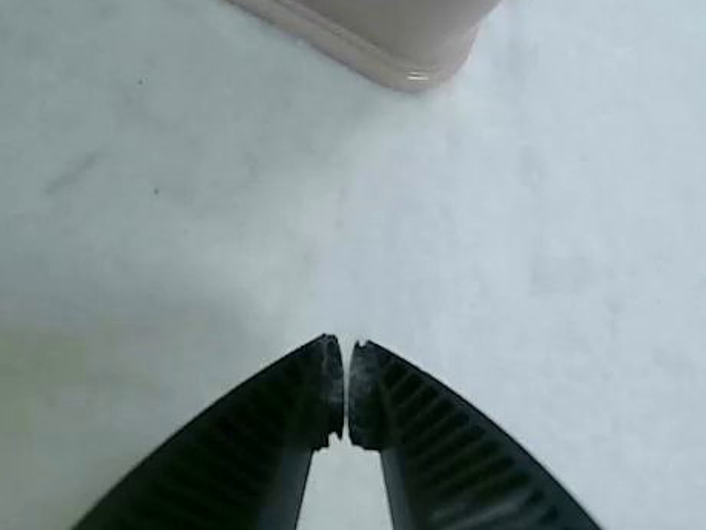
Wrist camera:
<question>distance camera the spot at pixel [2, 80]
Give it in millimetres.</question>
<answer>157 millimetres</answer>
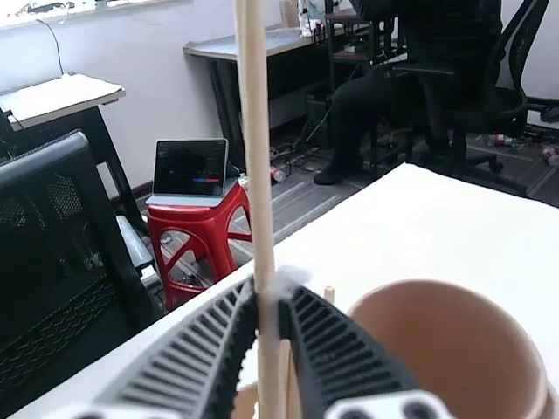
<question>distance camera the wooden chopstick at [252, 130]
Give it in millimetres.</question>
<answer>111 millimetres</answer>
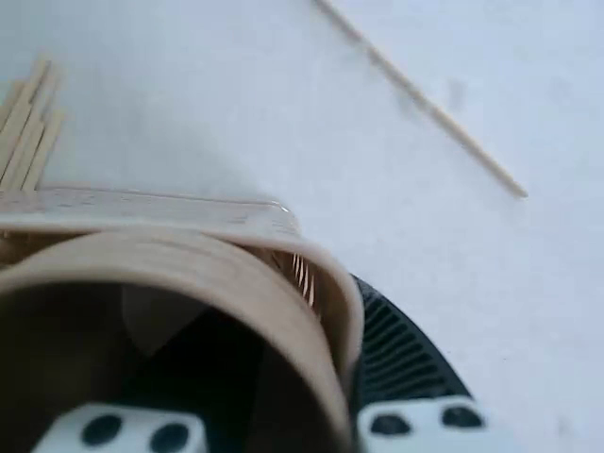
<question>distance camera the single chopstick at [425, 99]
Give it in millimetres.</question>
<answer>205 millimetres</answer>
